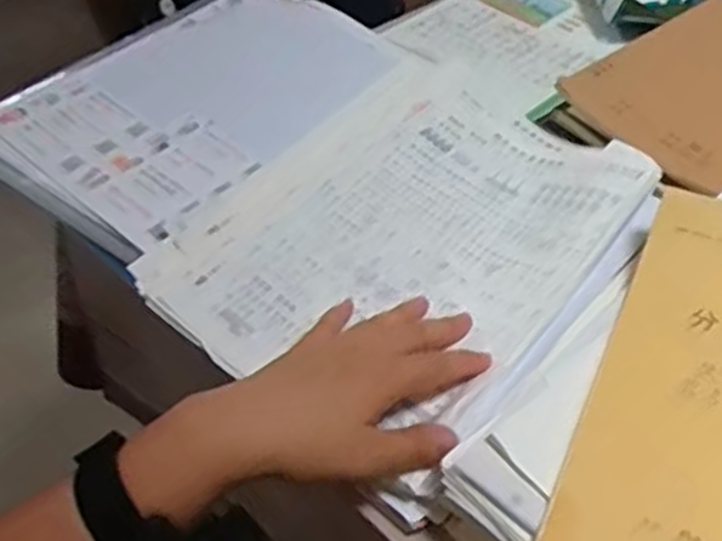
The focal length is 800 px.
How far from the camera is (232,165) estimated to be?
0.566m

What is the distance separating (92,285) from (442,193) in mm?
293

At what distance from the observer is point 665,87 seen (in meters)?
0.595

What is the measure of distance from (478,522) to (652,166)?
0.938 feet

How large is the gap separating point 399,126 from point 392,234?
98 millimetres

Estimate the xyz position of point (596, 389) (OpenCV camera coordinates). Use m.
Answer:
(0.124, 0.063, 0.420)

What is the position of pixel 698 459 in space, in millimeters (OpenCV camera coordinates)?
(165, 92, 390)

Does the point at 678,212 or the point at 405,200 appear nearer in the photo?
the point at 678,212

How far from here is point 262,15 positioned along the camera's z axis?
71.6cm

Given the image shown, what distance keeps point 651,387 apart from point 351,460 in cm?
16.2

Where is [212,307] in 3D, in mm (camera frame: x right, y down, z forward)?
(-88, 22, 487)

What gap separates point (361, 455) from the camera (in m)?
0.394

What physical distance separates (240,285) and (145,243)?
0.232ft

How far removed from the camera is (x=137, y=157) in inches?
22.67

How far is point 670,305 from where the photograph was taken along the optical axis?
452mm

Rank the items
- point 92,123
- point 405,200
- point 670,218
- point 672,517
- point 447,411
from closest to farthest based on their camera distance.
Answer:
point 672,517
point 447,411
point 670,218
point 405,200
point 92,123

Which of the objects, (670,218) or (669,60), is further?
(669,60)

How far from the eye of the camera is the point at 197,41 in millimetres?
692

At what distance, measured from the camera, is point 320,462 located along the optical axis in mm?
390

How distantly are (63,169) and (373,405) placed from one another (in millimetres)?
300

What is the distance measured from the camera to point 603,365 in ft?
1.412

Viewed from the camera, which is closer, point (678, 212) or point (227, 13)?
point (678, 212)

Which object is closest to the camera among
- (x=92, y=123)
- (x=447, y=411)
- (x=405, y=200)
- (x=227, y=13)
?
(x=447, y=411)
